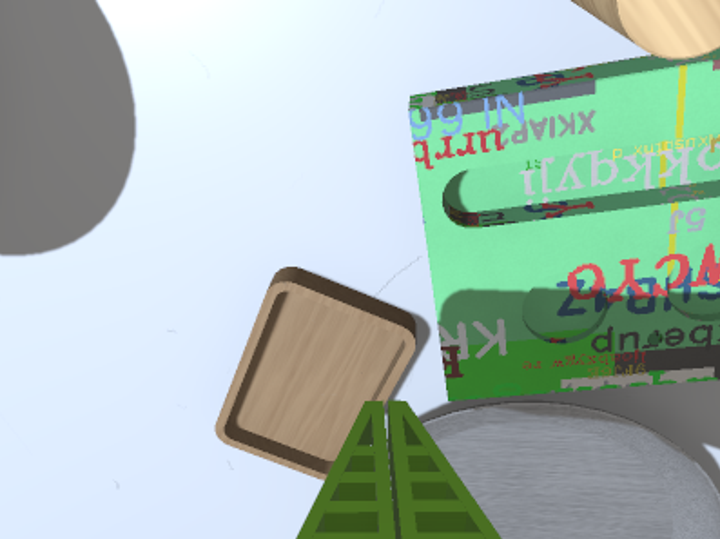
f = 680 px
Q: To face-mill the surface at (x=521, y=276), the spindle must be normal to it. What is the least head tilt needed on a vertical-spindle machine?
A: About 0 degrees.
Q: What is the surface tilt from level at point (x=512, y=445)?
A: About 0 degrees.
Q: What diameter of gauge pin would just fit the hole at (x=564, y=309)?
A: About 0.026 m.
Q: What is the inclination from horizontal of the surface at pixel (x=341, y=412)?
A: About 0 degrees.
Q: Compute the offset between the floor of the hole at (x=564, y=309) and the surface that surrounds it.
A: About 0.003 m.
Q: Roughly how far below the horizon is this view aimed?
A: About 63 degrees.
